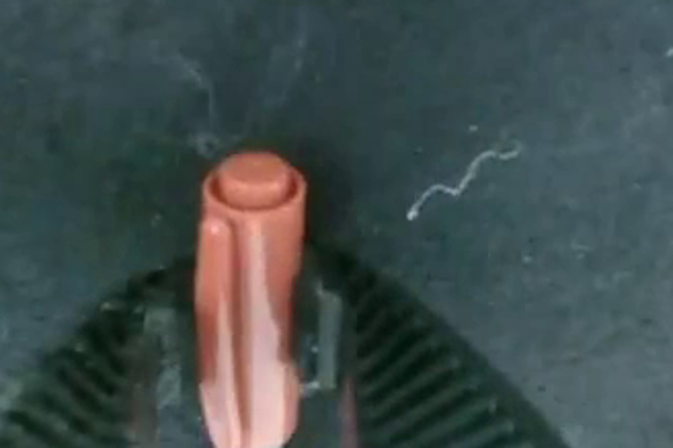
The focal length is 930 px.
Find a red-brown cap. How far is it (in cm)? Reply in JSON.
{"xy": [253, 196], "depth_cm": 10.8}
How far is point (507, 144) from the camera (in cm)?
11.2
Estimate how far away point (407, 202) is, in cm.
11.6
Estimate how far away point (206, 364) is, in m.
0.118
